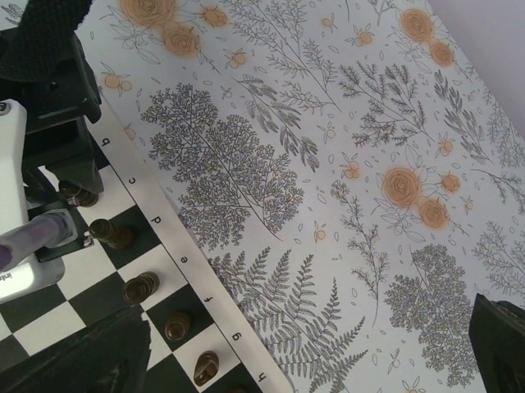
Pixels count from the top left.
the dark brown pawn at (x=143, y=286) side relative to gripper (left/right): Left.
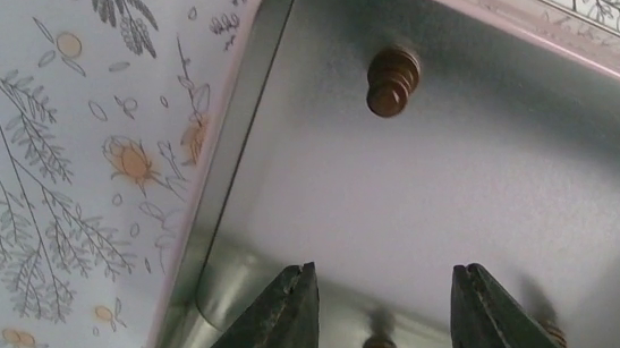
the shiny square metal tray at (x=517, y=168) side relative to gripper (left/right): Right.
